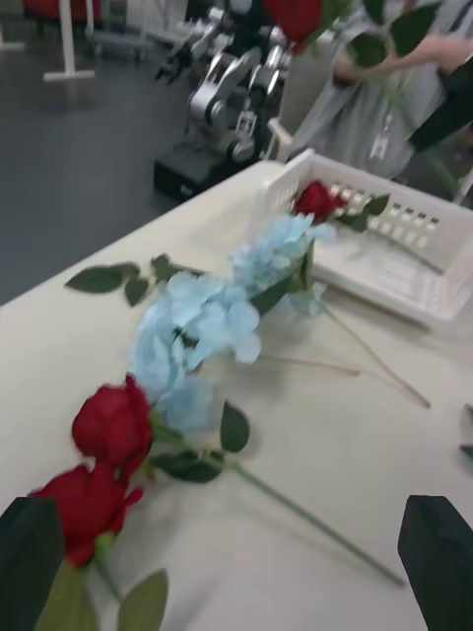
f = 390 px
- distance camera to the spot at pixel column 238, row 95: 2.08 m
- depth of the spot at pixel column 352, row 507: 0.37 m
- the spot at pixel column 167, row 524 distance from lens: 0.33 m
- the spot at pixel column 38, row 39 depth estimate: 4.66 m
